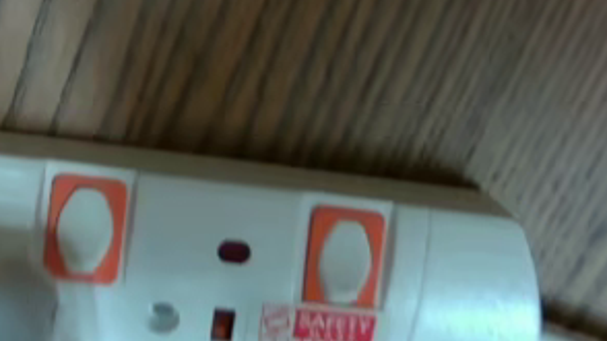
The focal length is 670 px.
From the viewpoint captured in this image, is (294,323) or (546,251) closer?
(294,323)

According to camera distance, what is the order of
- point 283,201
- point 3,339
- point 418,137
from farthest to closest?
point 418,137
point 283,201
point 3,339

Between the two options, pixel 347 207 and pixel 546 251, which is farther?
pixel 546 251

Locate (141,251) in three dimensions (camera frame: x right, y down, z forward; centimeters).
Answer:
(-3.4, 1.7, 13.7)

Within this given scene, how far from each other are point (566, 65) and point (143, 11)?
9.7cm

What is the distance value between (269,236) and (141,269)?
0.091 feet

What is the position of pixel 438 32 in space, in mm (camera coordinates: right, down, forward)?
(30, -31, 157)

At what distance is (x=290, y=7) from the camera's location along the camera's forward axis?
0.150 meters

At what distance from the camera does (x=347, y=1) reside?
152mm

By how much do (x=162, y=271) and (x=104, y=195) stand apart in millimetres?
20

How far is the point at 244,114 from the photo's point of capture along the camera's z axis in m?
0.156

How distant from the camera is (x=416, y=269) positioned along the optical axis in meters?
0.146

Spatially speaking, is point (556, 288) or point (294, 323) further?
point (556, 288)

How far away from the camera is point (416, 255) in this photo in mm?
146

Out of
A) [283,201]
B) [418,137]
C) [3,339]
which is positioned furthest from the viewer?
[418,137]

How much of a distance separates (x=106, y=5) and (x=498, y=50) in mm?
89

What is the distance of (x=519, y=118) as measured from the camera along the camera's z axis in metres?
0.166

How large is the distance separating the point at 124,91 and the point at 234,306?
5.4 cm

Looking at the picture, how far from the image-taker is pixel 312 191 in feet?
0.473

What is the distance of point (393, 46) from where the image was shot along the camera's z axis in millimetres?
156

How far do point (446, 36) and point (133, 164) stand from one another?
0.249 ft

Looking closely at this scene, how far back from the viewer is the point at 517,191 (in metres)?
0.172

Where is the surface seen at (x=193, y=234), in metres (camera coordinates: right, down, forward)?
(-0.023, 0.013, 0.138)
